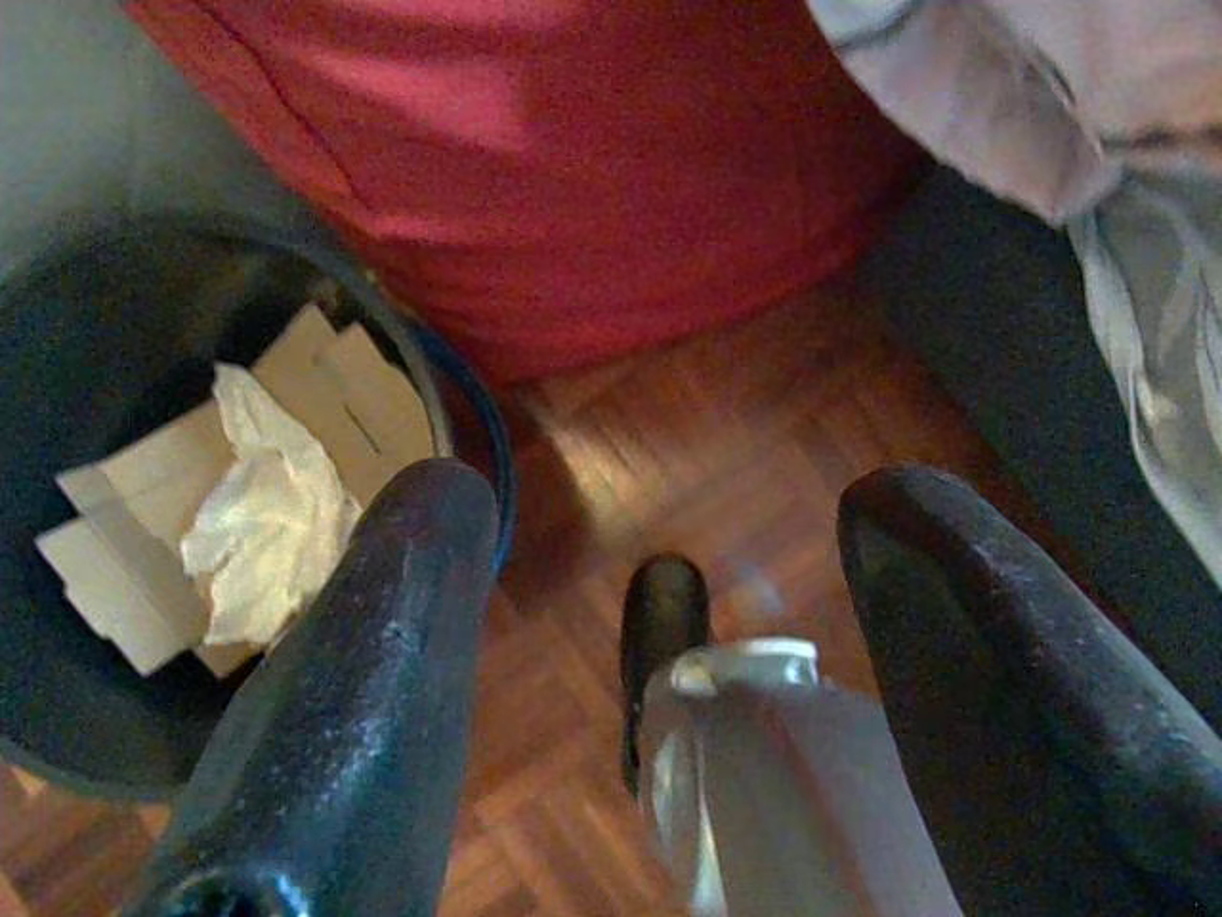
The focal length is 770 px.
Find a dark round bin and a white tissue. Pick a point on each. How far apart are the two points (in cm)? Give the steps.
Dark round bin: pixel (117, 323), depth: about 45.4 cm
White tissue: pixel (264, 543), depth: about 51.2 cm
Difference across the image: about 15.1 cm
Depth difference = 51.2 - 45.4 = 5.8 cm
Straight-line distance = sqrt(difference across the image^2 + depth difference^2) = sqrt(15.1^2 + 5.8^2) = 16.2 cm
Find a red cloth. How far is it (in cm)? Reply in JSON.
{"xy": [579, 180], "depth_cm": 38.6}
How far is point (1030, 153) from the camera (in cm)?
31.7
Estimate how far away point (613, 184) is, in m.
0.399
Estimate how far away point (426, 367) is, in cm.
42.0
